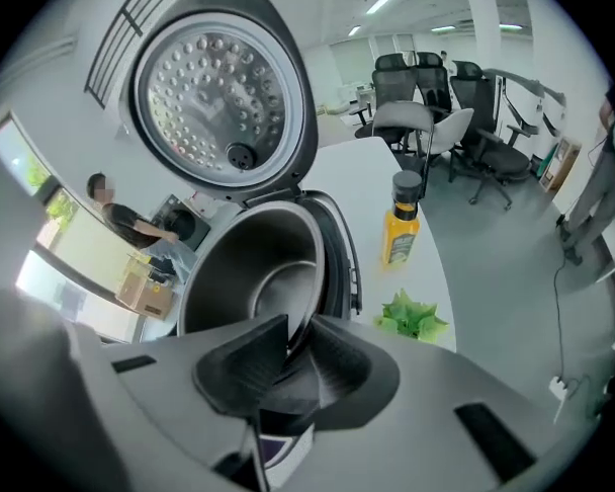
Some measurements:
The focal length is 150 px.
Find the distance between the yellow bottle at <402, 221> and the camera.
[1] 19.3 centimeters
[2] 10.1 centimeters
1

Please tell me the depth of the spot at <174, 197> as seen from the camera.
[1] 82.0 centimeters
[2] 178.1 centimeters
2

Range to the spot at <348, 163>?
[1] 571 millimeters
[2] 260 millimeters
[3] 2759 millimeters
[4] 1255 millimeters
1

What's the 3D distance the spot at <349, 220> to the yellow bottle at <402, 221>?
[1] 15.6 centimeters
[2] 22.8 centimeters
2

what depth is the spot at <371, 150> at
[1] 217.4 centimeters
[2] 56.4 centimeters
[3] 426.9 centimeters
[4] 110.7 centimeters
2

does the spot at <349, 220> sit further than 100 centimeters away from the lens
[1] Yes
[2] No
2

